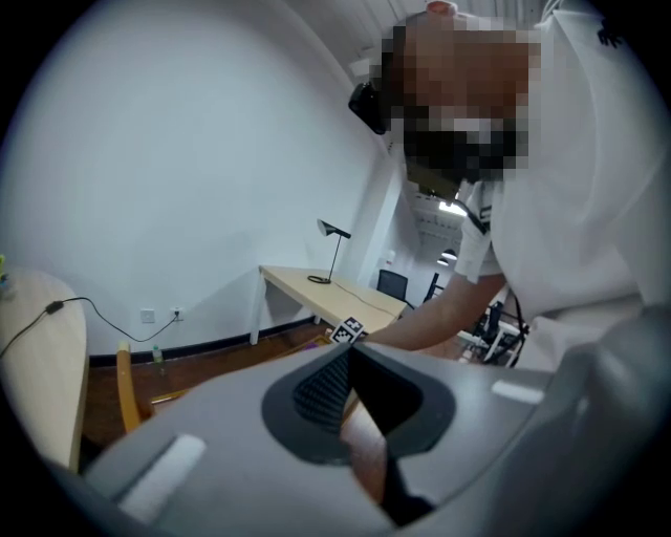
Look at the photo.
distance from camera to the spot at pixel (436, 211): 349.9 centimeters
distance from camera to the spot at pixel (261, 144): 79.8 centimeters
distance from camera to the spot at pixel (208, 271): 81.3 centimeters
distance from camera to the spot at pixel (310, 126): 98.5 centimeters
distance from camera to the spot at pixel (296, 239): 129.9 centimeters
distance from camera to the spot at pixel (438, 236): 446.0 centimeters
